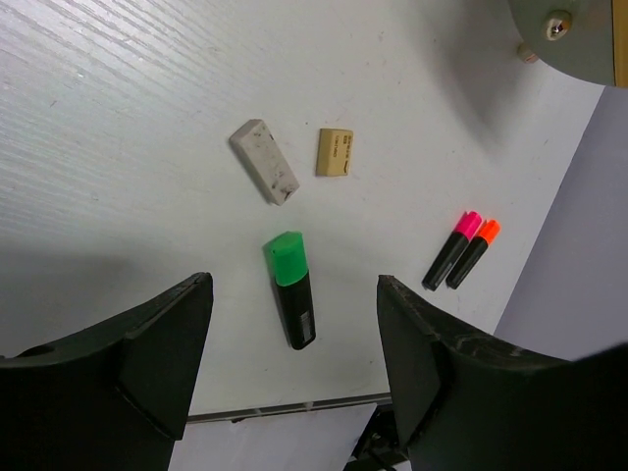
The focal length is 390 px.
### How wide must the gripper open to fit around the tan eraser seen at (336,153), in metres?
Looks like 0.023 m.

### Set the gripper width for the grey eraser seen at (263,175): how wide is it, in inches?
About 0.9 in across.

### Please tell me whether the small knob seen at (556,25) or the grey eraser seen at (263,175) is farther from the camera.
Probably the small knob.

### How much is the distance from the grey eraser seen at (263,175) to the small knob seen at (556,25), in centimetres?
~29.0 cm

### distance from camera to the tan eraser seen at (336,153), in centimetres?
Its depth is about 26.9 cm.

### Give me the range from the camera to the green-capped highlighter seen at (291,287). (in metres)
Looks like 0.279 m.

